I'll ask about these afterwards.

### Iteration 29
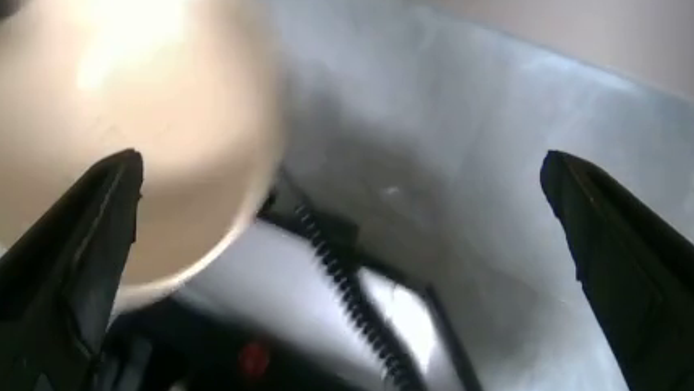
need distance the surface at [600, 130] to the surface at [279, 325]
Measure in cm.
42.6 cm.
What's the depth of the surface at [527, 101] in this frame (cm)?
64.3 cm.
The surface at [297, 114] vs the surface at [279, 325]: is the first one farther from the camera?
Yes.

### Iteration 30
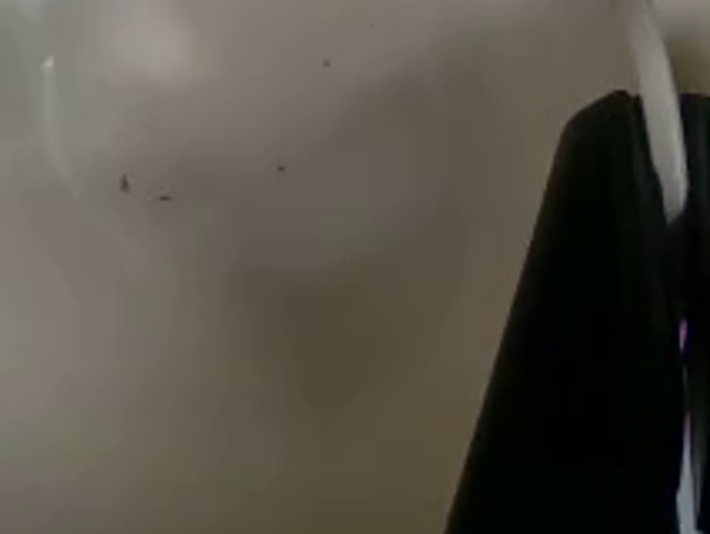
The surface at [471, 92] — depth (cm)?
16.0 cm.
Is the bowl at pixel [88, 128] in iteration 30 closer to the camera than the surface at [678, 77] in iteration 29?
Yes.
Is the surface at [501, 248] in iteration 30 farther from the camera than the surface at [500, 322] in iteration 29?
No.

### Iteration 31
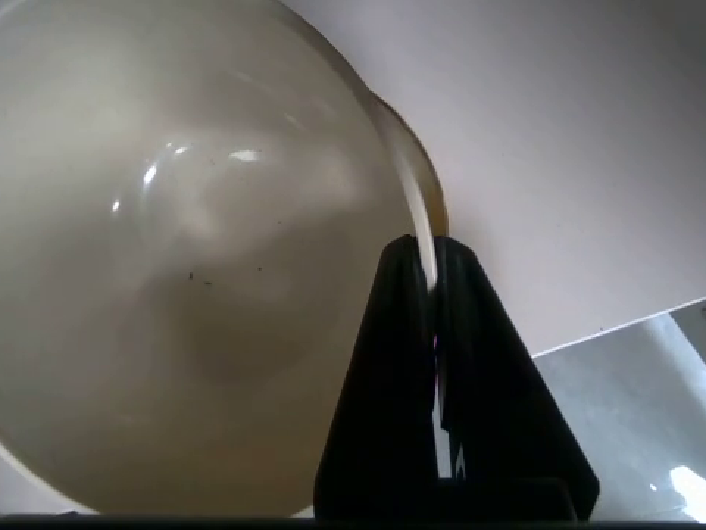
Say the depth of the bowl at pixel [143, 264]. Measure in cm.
18.9 cm.
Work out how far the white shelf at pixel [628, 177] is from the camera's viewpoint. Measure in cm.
17.9 cm.

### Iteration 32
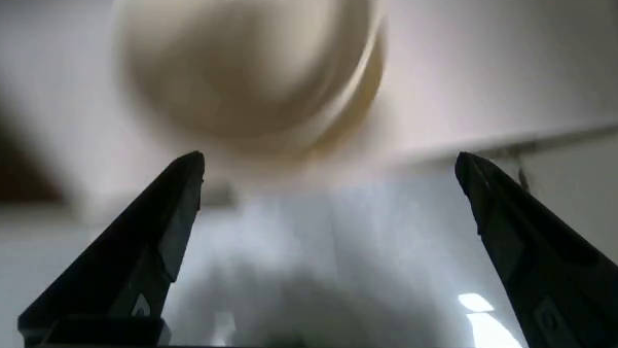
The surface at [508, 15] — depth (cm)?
22.6 cm.
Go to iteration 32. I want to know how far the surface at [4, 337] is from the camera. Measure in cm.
57.7 cm.
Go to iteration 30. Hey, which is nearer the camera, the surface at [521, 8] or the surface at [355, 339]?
The surface at [521, 8].
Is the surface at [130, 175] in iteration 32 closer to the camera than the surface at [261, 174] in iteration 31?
No.
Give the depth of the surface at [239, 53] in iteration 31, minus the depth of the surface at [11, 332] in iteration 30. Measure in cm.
-4.2 cm.
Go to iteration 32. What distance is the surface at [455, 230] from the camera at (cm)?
58.6 cm.
